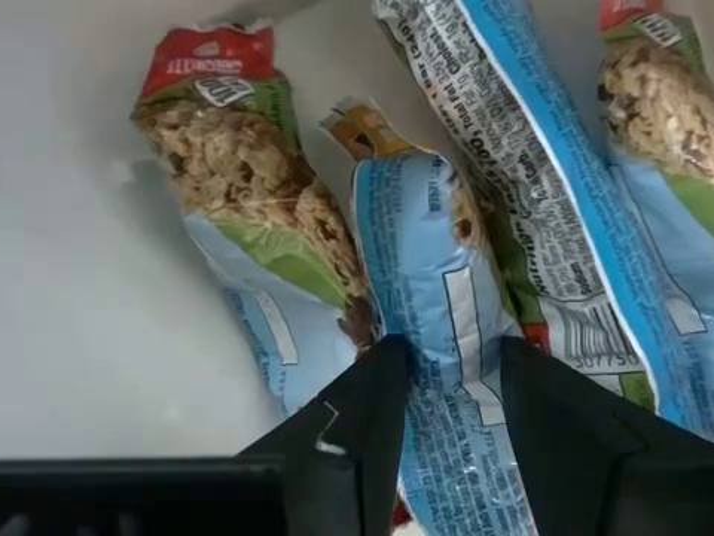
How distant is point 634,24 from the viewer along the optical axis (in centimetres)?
7.6

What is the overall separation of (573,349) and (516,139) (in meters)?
0.042

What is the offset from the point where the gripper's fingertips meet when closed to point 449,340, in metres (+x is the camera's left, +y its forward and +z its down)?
(0.004, -0.014, -0.006)

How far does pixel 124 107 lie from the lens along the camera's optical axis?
0.090m

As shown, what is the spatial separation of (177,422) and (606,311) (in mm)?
81

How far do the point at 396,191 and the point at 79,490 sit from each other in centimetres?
6.6

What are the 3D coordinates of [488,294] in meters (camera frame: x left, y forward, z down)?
(-0.026, 0.092, 0.005)

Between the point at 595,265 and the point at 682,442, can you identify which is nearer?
the point at 682,442

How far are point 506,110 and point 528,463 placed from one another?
0.062m

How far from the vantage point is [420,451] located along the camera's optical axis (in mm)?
102

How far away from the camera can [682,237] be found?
0.276 ft

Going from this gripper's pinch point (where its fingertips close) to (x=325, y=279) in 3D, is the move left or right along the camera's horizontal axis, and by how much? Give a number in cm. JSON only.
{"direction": "left", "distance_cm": 2.8}

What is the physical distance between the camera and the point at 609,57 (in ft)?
0.256

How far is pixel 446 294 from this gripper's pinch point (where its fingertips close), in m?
0.023

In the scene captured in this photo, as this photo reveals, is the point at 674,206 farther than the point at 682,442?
Yes

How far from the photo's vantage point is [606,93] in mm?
79

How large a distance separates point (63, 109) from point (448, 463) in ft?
0.315

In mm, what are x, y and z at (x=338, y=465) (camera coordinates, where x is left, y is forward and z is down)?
(2, 55, 22)

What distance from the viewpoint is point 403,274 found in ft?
0.301

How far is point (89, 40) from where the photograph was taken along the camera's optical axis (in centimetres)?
8.1

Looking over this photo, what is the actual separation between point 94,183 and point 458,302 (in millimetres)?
68

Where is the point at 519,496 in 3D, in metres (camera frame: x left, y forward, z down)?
(-0.035, 0.099, 0.049)

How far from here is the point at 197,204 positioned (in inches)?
3.49
